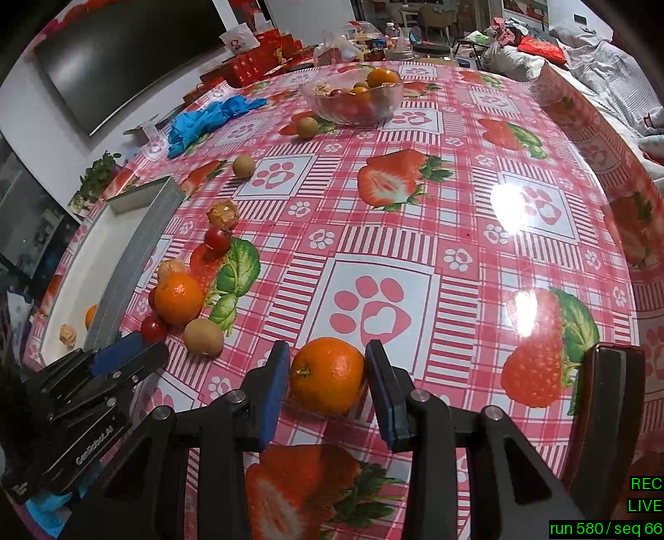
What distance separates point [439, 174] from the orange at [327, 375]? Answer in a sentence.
I get 18.7 cm.
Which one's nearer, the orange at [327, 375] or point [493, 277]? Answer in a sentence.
I'd say the orange at [327, 375].
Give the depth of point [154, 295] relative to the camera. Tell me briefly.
Roughly 16.2 cm from the viewpoint.
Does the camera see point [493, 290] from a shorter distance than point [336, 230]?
Yep.
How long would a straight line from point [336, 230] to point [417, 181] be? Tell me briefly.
Roughly 8.3 cm.
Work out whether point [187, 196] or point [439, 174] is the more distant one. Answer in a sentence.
I'd go with point [187, 196].
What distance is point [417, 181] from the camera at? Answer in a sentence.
It's roughly 19.0 cm from the lens.
